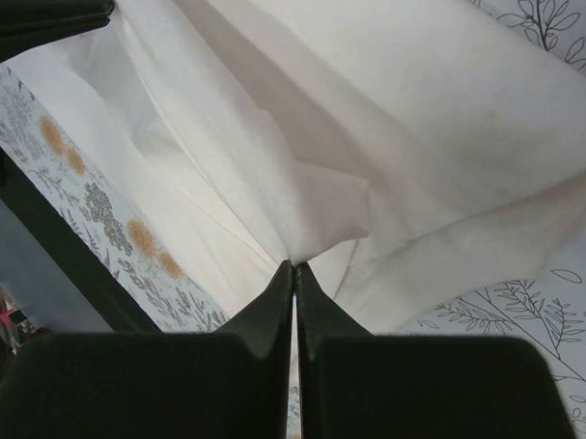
| the spot at (345,6) camera depth | 17 cm |
| the spot at (287,181) depth | 14 cm |
| the spot at (83,82) behind the spot at (389,332) (depth) | 8 cm |
